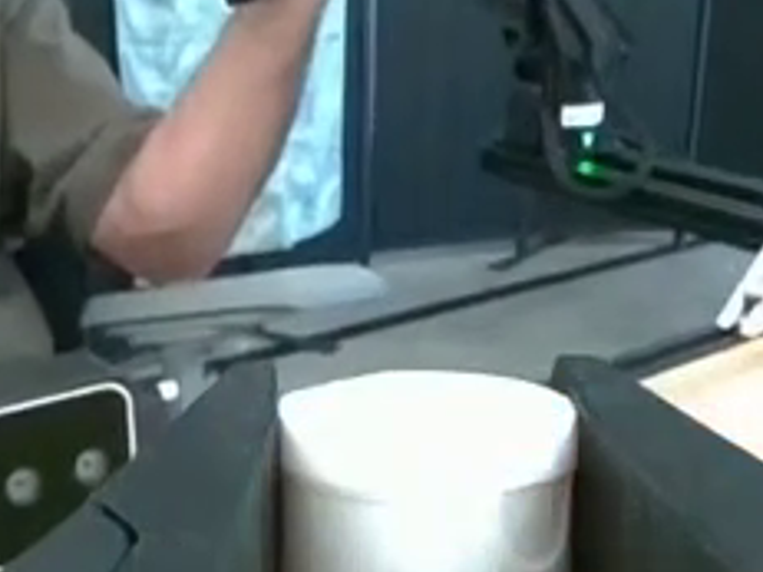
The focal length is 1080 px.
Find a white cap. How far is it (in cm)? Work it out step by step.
Pixel: (424, 454)
Endpoints: (282, 533), (566, 533)
Apparent size = 566 - 282 = 284 px
True size ≈ 2.3 cm
Distance = focal length · true size / apparent size = 1080 · 2.3 / 284 = 8.7 cm
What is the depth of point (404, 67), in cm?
310.9
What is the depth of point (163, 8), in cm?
232.1
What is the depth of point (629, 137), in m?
0.70
